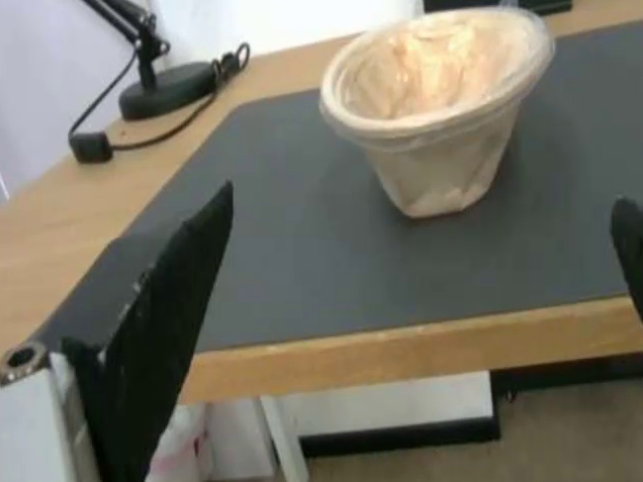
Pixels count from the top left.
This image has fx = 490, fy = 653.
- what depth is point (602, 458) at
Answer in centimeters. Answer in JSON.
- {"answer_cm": 99.8}
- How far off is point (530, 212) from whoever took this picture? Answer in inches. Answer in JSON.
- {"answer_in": 11.2}
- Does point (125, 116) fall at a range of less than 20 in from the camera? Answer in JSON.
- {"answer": false}
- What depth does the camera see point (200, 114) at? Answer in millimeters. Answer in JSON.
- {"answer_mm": 652}
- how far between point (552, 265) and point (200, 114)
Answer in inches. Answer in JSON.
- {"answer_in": 19.9}
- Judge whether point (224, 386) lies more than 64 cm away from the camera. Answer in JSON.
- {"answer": false}
